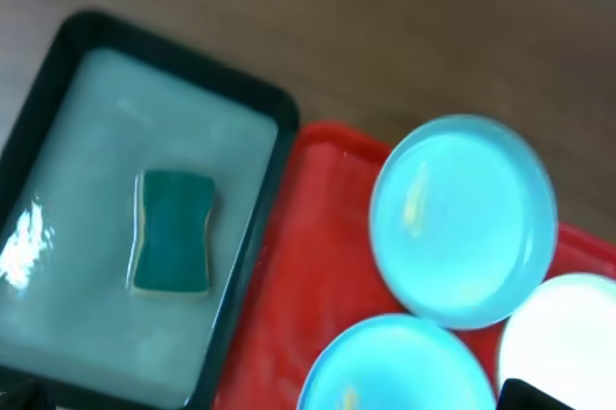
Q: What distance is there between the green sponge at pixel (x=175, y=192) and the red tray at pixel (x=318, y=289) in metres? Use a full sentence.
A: distance from the green sponge at pixel (x=175, y=192) to the red tray at pixel (x=318, y=289) is roughly 0.143 meters
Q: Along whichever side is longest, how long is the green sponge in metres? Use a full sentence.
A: The actual length of the green sponge is close to 0.090 meters.
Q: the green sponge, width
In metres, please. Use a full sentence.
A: To fit around the green sponge, the fingers should spread 0.048 meters.
